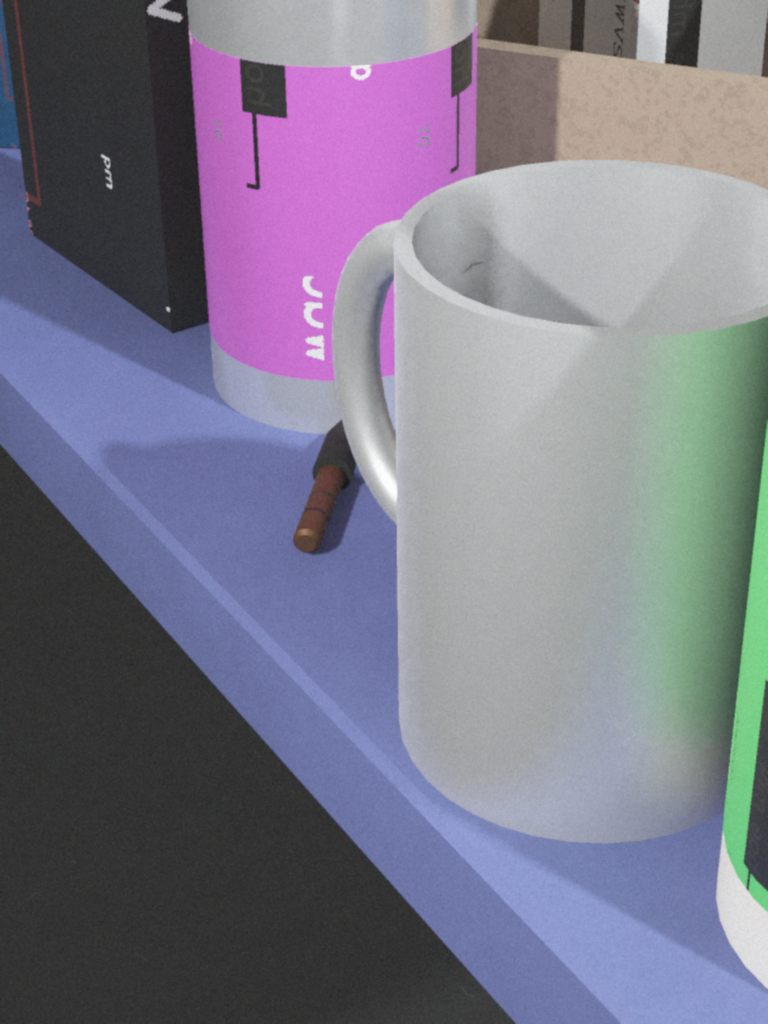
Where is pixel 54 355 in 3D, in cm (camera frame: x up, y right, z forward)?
(4.2, -8.9, 49.4)

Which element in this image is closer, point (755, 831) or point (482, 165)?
point (755, 831)

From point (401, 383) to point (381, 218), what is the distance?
0.12m

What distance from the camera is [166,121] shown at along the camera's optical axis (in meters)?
0.47

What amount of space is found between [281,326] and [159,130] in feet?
0.23

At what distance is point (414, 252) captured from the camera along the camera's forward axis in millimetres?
313

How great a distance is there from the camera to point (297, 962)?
57.29 inches

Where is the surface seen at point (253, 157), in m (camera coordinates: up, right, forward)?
(0.082, -0.030, 0.423)

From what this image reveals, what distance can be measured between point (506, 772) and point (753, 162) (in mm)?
200

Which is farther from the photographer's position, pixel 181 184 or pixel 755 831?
pixel 181 184

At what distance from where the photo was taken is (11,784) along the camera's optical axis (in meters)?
1.64

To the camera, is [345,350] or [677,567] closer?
[677,567]

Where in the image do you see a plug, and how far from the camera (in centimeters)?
(325, 488), 41.9 centimeters

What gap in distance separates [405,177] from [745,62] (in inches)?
6.08

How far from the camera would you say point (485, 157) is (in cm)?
49.0

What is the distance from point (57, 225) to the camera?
54.4 cm

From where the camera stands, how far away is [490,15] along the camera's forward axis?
648mm

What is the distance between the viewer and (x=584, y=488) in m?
0.29
